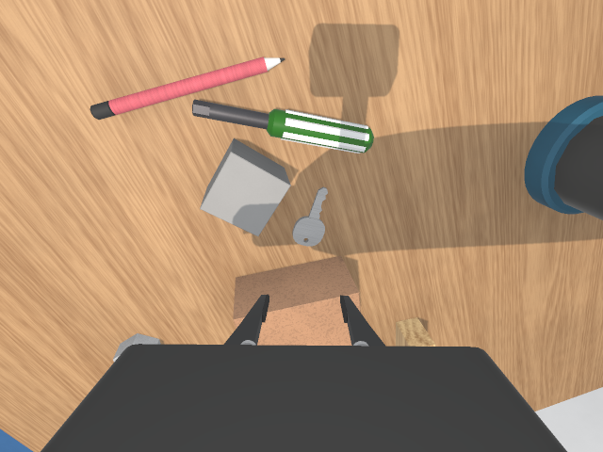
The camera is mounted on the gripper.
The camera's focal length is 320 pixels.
> How far do you reckon the screwdriver at (293, 126) is from the box at (300, 302) (cm)? Leave out the unit.
12
> Of the block at (412, 334) and the pen at (184, 87), which is a longer way from the camera?
block
> Depth estimate for the screwdriver at (293, 126), please. Answer in cm. Leave out the unit.
20
